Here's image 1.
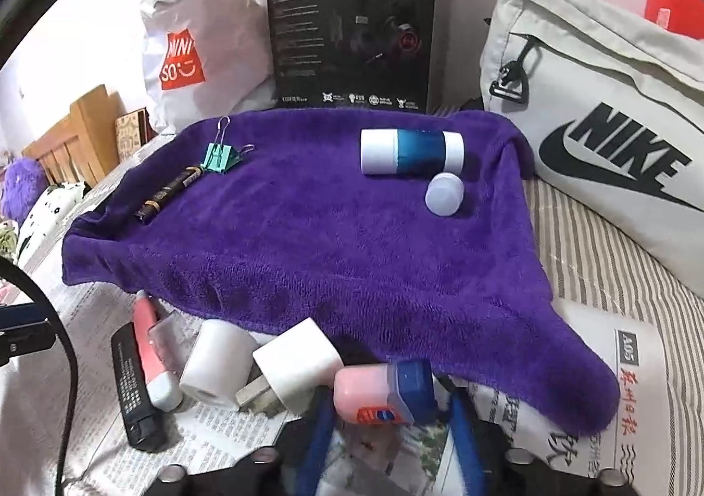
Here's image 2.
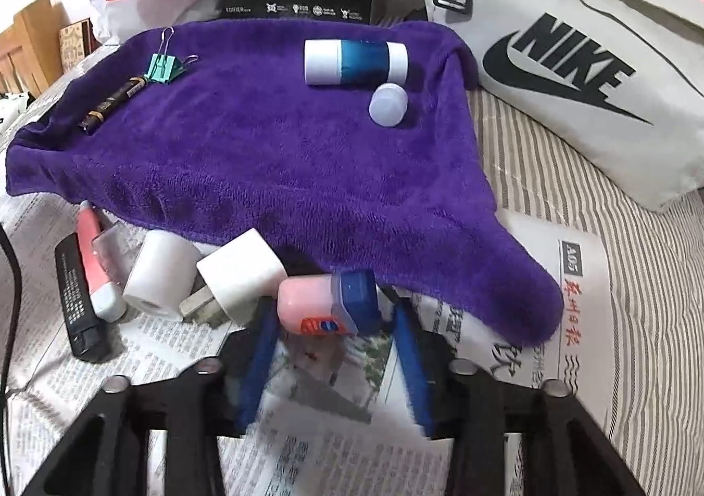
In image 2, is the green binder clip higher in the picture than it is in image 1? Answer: Yes
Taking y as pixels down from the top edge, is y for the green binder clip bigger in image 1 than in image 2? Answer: Yes
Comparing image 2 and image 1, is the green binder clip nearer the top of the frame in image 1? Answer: No
